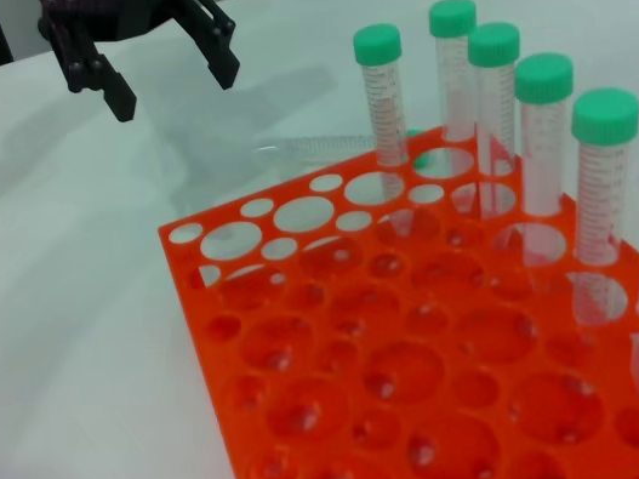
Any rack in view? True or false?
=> True.
